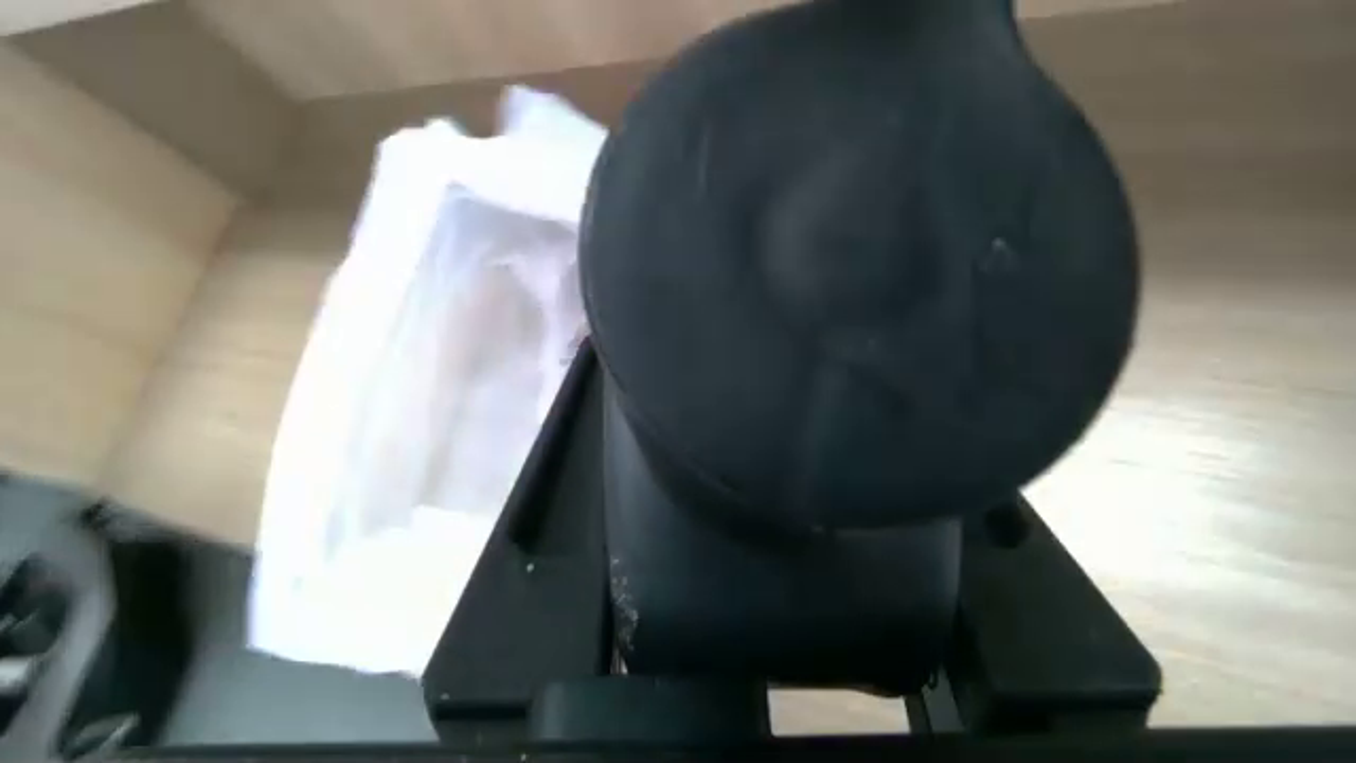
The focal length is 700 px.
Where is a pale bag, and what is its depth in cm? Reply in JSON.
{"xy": [403, 424], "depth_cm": 49.0}
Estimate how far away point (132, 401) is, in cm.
67.5
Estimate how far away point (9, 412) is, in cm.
61.6
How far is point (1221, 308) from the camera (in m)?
0.357
